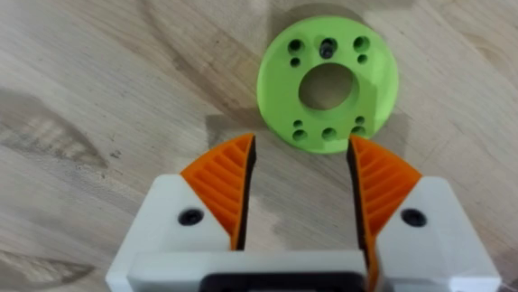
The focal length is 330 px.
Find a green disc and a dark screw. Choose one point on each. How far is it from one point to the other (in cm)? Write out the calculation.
Green disc: at (323, 39), depth ≈ 19.1 cm
Dark screw: at (191, 215), depth ≈ 11.6 cm
Offset across the image ≈ 9.8 cm
Depth offset = 19.1 - 11.6 = 7.5 cm
Total distance = sqrt(offset across the image^2 + depth offset^2) = sqrt(9.8^2 + 7.5^2) = 12.3 cm
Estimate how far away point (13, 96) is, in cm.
21.5
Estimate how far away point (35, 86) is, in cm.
21.3
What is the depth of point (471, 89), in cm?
23.2
